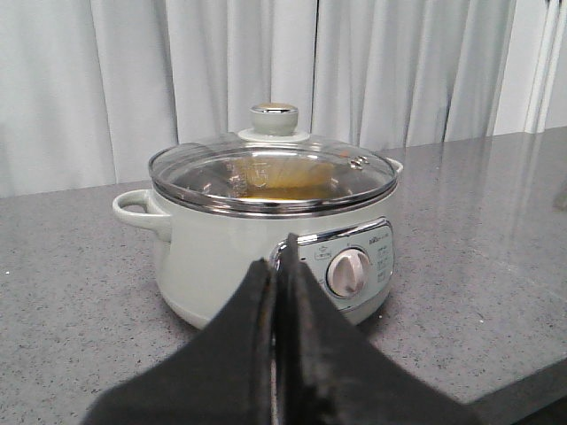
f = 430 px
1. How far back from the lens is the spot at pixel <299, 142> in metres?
~0.401 meters
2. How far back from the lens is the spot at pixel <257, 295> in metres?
~0.101 meters
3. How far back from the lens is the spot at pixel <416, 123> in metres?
~1.054 meters
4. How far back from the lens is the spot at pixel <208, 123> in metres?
~0.837 meters
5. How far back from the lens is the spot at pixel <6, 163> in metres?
~0.723 meters
